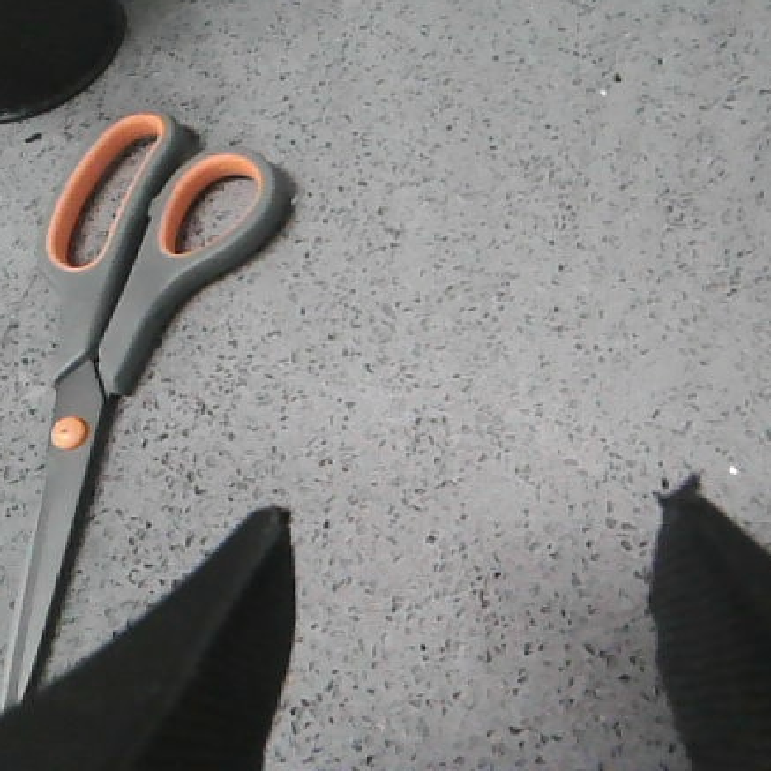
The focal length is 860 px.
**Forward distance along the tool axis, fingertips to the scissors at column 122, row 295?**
Counting only the direction the gripper points, the scissors at column 122, row 295 is ahead of the jaw tips by 167 mm.

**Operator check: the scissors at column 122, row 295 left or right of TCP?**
The scissors at column 122, row 295 is positioned to the gripper's left.

